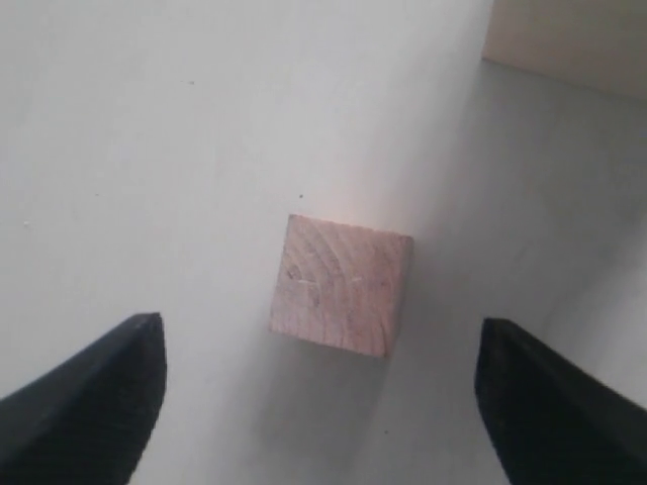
Depth estimate for pixel (164, 281), please. (in meters) Roughly is fine.
0.21
In terms of distance from the camera, by what margin does pixel (488, 202) exceed pixel (338, 244)? (in meters) Roughly is fine.
0.03
Distance of pixel (58, 335) from the lens? (in meters) Roughly is fine.
0.22
